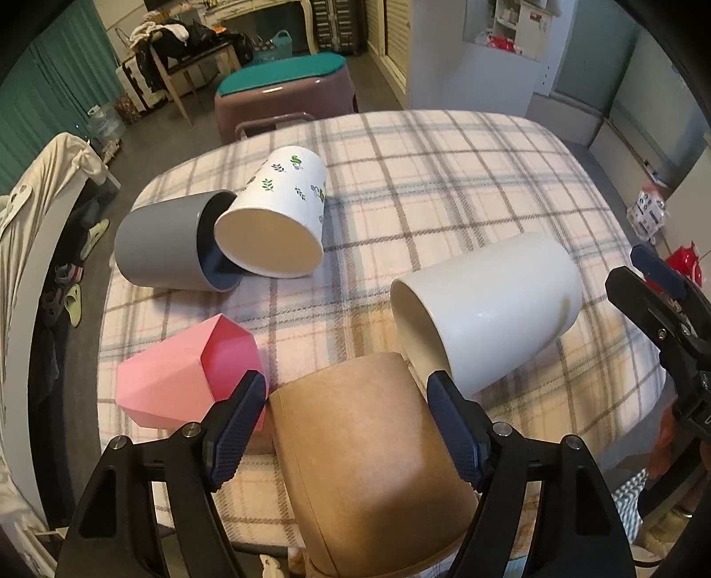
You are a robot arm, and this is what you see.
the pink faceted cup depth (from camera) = 11.2 centimeters
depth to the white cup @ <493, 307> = 10.4 centimeters
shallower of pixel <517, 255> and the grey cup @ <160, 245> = pixel <517, 255>
